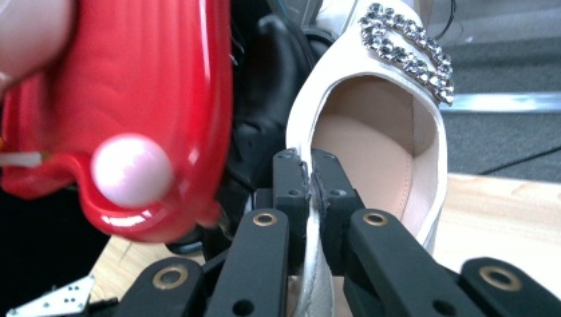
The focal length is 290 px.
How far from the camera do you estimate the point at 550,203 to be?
0.340 m

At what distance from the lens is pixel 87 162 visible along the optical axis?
204 mm

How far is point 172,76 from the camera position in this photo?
0.539ft

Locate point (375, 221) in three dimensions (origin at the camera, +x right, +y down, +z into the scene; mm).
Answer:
(25, 16, 75)

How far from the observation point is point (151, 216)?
0.148 metres

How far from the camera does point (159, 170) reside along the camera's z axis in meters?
0.130

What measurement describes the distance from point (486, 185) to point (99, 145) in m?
0.436

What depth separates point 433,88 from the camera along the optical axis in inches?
5.76

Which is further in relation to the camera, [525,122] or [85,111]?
[525,122]

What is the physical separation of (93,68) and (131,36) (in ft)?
0.165

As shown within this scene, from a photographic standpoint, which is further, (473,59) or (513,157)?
(473,59)

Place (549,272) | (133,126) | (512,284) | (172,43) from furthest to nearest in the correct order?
(549,272), (133,126), (172,43), (512,284)

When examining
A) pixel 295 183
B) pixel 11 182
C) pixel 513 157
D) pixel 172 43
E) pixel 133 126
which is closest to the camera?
pixel 295 183

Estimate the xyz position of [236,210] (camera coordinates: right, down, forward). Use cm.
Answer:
(-3.8, 4.5, 25.2)

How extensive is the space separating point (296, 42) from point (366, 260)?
10.76 inches

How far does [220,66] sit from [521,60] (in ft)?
4.889

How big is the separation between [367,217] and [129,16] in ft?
0.673

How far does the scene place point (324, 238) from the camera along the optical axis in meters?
0.084

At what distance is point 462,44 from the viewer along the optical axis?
4.405ft

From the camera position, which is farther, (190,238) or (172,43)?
(190,238)

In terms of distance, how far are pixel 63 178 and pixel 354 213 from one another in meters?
0.237

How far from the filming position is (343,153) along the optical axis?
174mm

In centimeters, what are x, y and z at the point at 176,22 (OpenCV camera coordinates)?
(-5.9, -7.7, 16.2)
